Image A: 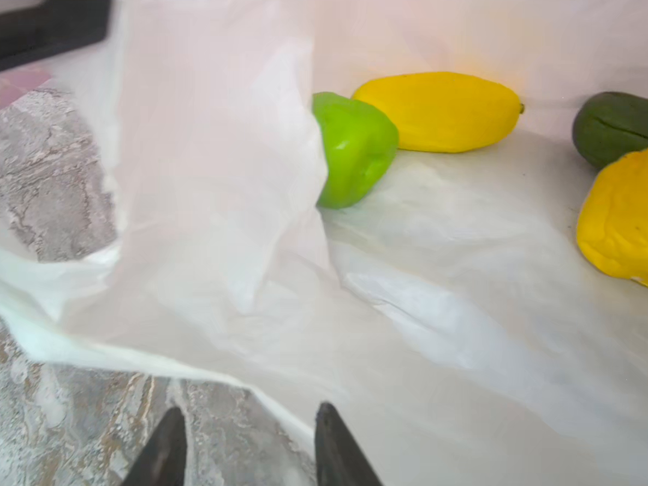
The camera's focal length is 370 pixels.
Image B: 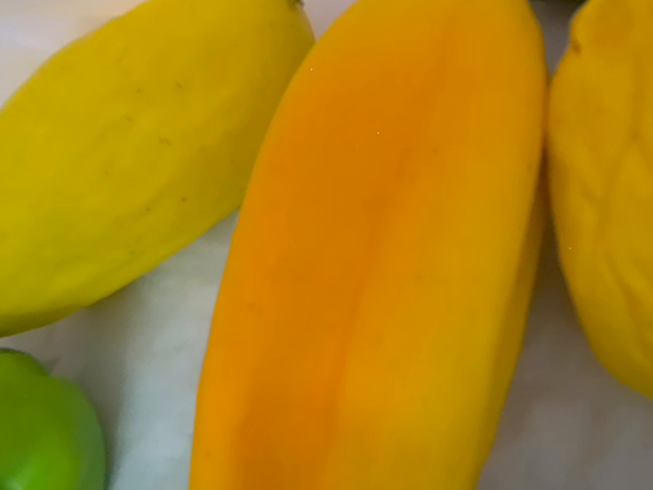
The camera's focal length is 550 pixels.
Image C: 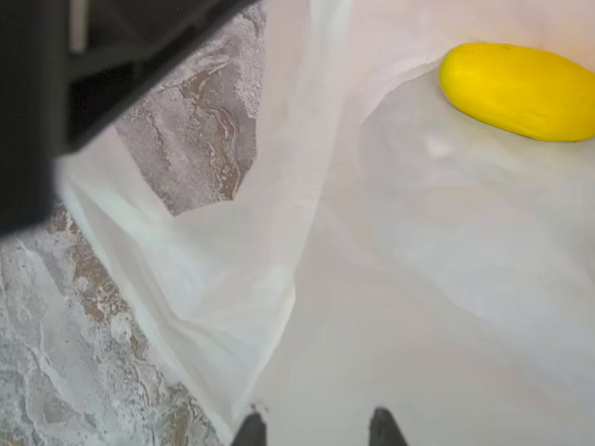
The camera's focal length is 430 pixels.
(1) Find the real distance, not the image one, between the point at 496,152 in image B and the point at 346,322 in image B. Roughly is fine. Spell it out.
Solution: Three centimetres
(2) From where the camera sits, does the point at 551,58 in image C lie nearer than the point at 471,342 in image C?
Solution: Nope
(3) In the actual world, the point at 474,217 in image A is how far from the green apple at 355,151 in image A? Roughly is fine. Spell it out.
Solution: Nine centimetres
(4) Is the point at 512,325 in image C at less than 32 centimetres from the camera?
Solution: Yep
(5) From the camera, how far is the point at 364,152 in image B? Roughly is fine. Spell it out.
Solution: Eight centimetres
